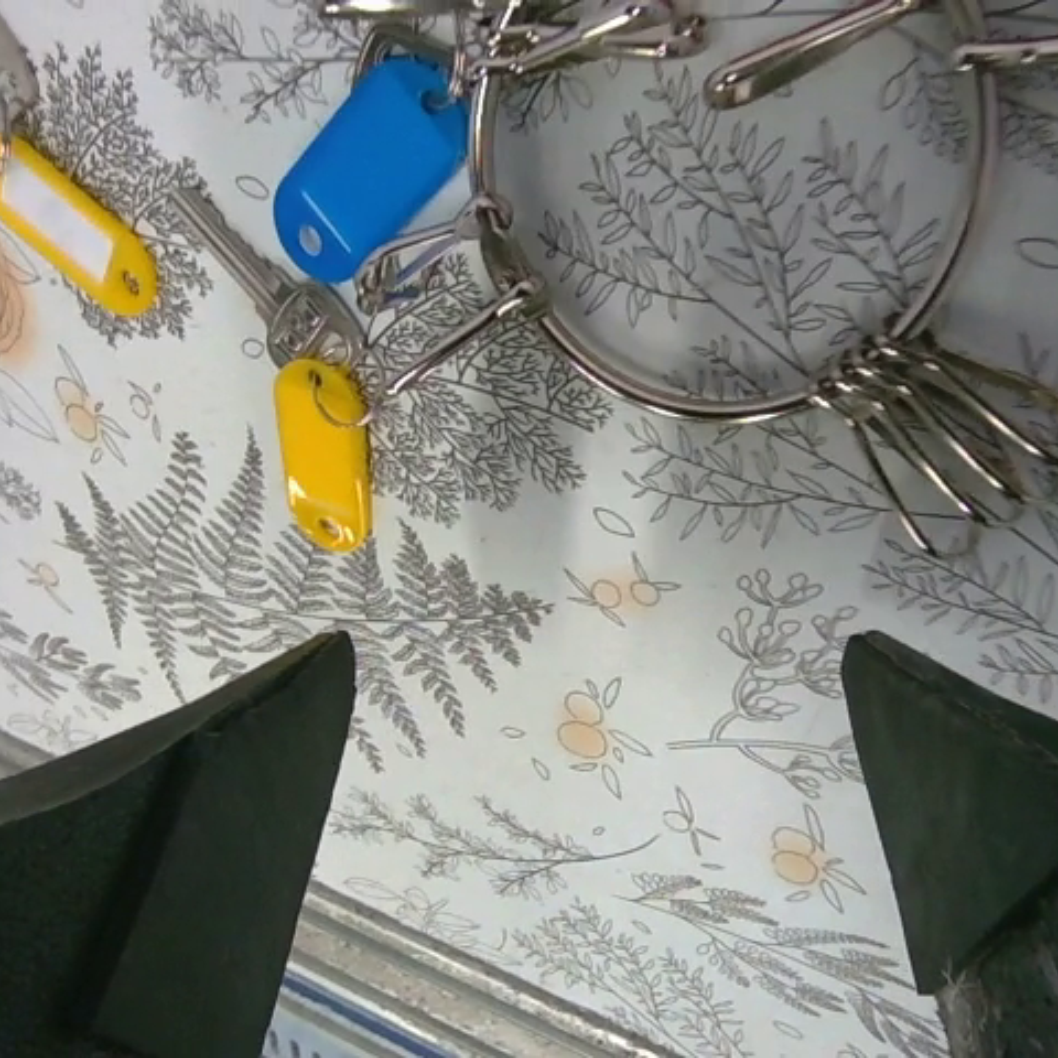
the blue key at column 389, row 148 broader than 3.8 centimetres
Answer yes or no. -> no
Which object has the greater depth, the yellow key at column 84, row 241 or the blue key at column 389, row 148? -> the yellow key
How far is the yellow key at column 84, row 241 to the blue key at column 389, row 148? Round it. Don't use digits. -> nine centimetres
